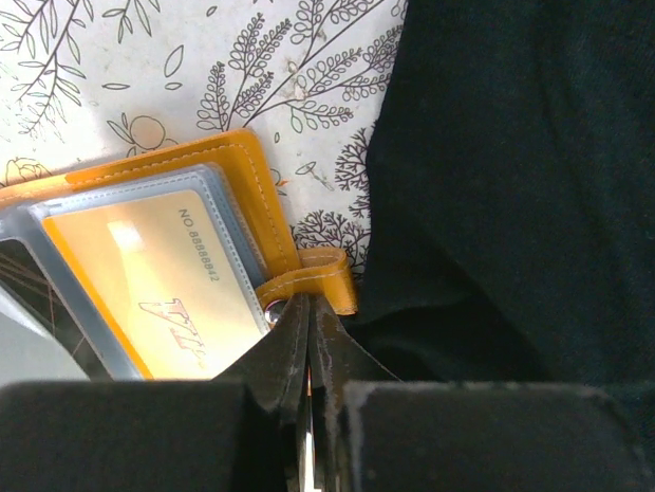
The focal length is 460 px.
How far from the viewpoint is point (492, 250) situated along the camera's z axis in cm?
11.3

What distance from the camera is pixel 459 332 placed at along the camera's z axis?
134 mm

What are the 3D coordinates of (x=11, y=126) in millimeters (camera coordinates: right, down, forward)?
(-91, -34, 127)

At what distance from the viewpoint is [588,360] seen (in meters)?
0.103

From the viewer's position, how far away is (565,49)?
3.64 inches

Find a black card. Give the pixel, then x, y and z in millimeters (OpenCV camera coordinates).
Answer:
(19, 271), at (-97, 8, 140)

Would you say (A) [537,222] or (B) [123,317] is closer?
(A) [537,222]

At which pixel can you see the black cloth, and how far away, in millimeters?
(579, 203), 102 millimeters

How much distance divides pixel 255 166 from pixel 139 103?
0.035 metres

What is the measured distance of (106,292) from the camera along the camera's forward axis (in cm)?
14.4

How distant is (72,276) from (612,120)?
0.151 m

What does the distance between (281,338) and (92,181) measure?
7.5cm

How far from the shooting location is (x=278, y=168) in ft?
0.432

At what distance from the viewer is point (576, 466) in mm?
31

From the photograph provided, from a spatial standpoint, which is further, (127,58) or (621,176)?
(127,58)

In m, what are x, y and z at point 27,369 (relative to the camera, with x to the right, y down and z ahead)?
(-0.112, 0.046, 0.165)

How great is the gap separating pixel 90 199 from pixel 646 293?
13.9 centimetres

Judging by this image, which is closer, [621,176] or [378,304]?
[621,176]

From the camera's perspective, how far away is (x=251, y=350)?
9.6 cm
